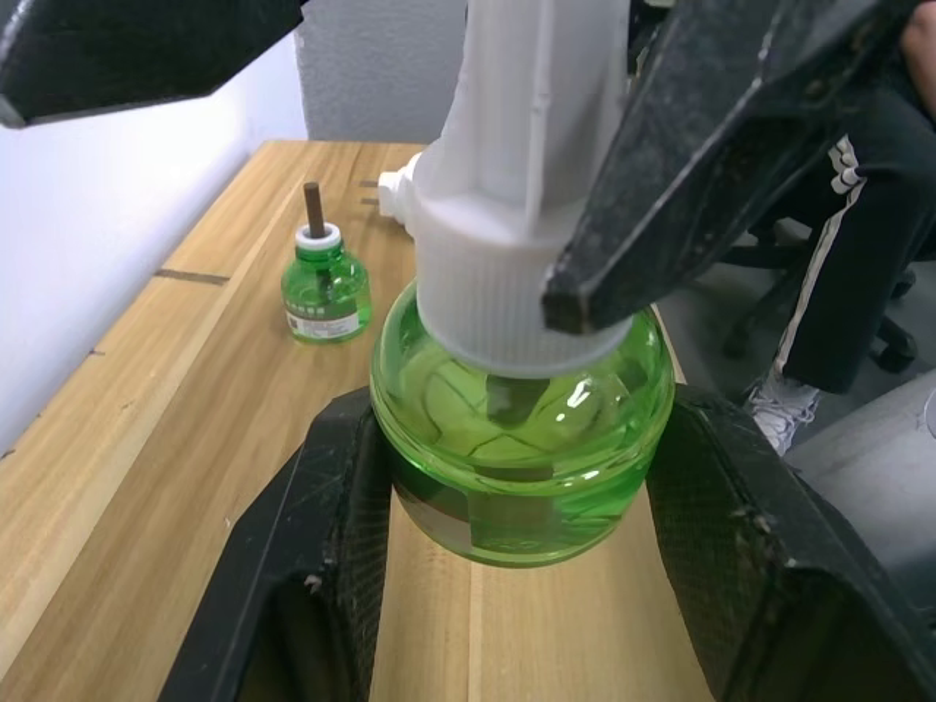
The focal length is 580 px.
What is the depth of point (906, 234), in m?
0.854
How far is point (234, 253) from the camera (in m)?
0.370
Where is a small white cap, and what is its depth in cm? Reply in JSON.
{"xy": [332, 234], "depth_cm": 27.8}
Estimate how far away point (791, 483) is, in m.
0.064
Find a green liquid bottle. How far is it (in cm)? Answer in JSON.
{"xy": [518, 471], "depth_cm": 7.0}
